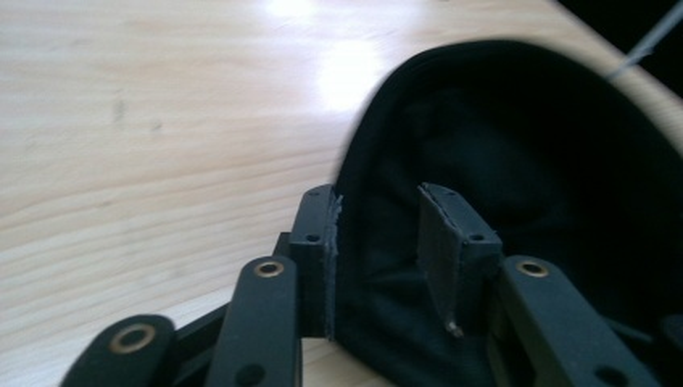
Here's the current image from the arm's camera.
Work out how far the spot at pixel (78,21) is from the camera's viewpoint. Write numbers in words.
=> Twenty-six centimetres
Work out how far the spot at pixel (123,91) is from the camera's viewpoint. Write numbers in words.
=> Twenty-three centimetres
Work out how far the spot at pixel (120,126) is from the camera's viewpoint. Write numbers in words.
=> Twenty-one centimetres
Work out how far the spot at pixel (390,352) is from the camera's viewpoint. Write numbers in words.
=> Thirteen centimetres
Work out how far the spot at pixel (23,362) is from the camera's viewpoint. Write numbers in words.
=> Fourteen centimetres
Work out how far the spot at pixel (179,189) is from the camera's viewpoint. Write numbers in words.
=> Twenty centimetres
